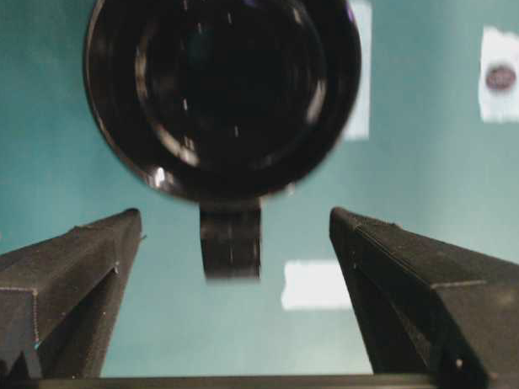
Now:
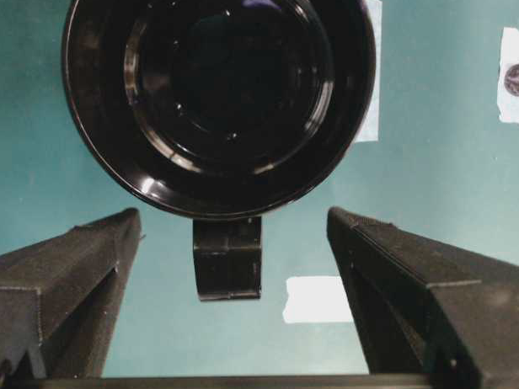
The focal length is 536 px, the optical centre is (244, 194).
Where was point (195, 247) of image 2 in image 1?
[202, 230]
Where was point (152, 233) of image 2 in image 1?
[158, 225]
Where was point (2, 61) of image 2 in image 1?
[19, 64]
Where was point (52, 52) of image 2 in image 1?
[66, 56]
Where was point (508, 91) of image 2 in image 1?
[489, 91]
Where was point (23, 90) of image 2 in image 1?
[38, 91]
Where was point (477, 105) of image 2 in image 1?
[460, 104]
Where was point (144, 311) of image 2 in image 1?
[151, 299]
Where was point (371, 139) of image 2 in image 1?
[363, 135]
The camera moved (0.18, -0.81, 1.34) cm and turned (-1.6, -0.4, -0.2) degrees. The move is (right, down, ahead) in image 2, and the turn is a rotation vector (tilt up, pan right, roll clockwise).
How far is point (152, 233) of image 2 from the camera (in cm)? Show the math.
Match in image 1: (158, 225)
Lens distortion: small
With the camera's turn undone = (158, 225) rotated by (1.6, 0.4, 0.2) degrees = (162, 210)
Shift in y = 210 - 233 = -23 px
Pixels from centre = 210 - 194 = 16 px
Depth = (focal length × move down - pixels from centre × move ahead) / shift = (536 × (-0.81) - 16 × 1.34) / (-23) = (-434.16 - 21.44) / (-23) = -455.6 / (-23) = 19.8 cm
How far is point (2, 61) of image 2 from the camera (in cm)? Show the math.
Match in image 1: (19, 64)
Lens distortion: small
With the camera's turn undone = (19, 64) rotated by (1.6, 0.4, 0.2) degrees = (22, 48)
Shift in x = 22 - 2 = 20 px
Pixels from centre = 22 - 244 = -222 px
Depth = (focal length × move right - pixels from centre × move ahead) / shift = (536 × 0.18 - (-222) × 1.34) / 20 = (96.48 - (-297.48)) / 20 = 393.96 / 20 = 19.7 cm
